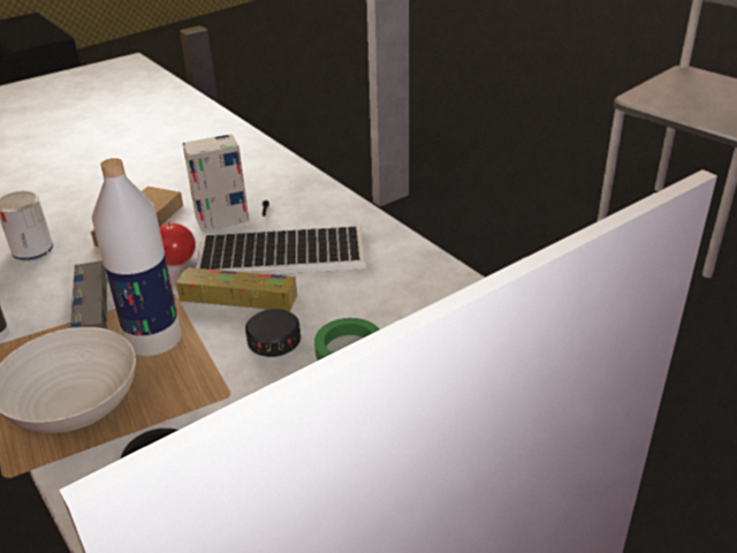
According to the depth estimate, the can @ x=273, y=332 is 123 cm from the camera.
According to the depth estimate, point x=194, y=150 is 146 cm from the camera.
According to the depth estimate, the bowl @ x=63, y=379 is 119 cm from the camera.
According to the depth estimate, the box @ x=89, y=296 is 130 cm from the camera.
